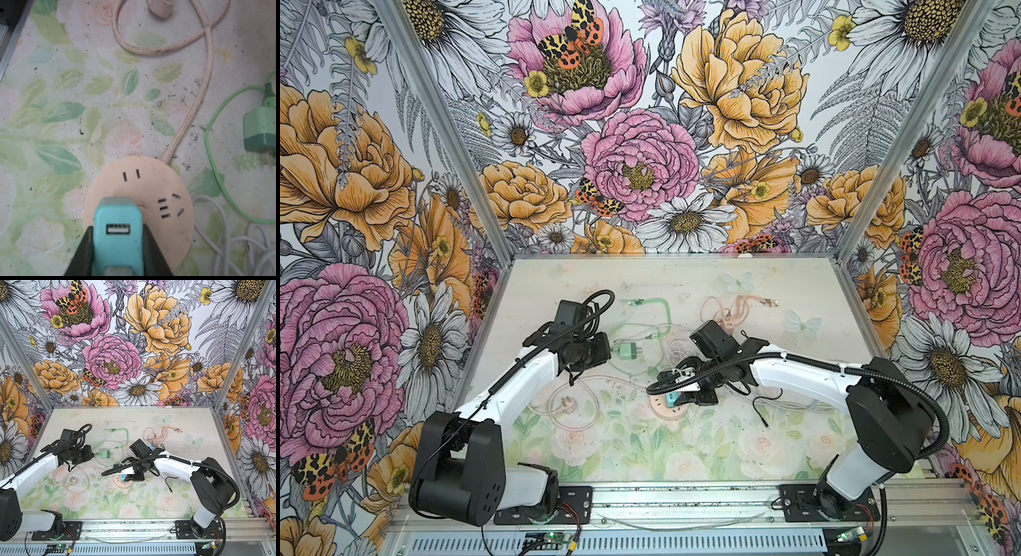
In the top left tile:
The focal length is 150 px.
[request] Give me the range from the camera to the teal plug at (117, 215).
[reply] approx. 7 centimetres
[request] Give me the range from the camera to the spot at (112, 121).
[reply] approx. 18 centimetres
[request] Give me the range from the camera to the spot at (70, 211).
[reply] approx. 15 centimetres
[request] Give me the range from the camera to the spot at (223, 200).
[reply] approx. 19 centimetres
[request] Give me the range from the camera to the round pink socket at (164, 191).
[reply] approx. 15 centimetres
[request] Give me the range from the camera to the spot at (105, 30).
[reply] approx. 21 centimetres
